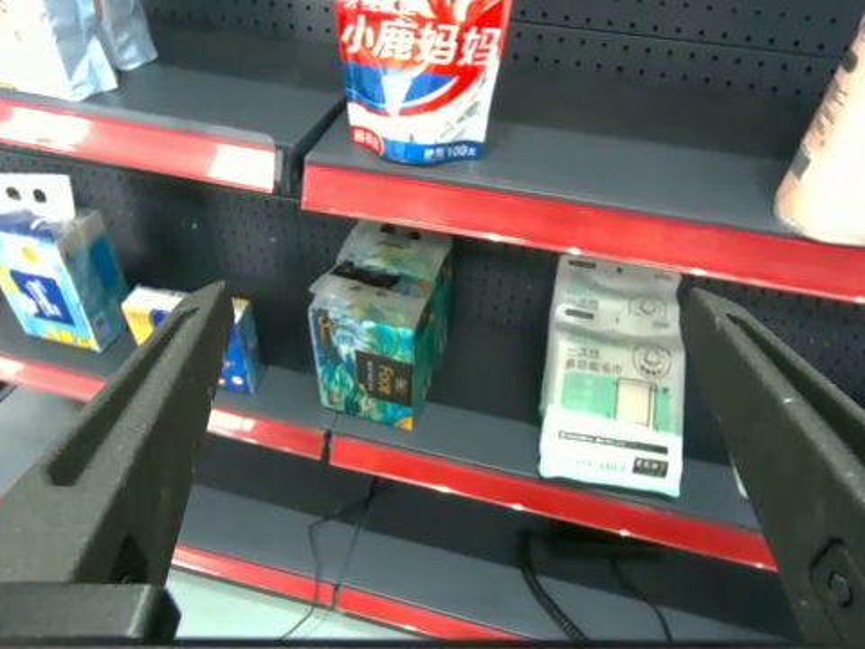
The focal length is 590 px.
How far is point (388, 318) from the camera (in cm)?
67.3
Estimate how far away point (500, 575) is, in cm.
100.2
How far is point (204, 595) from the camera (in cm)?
101.9
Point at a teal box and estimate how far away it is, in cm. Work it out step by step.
Location: (51, 260)
Opposite edges: (32, 214), (83, 347)
Span in pixels = √((83 - 32)² + (347 - 214)²) = 142 px
Real span ≈ 18.8 cm
Distance from the camera = focal length × real span / span in pixels = 590 × 18.8 / 142 = 78.1 cm
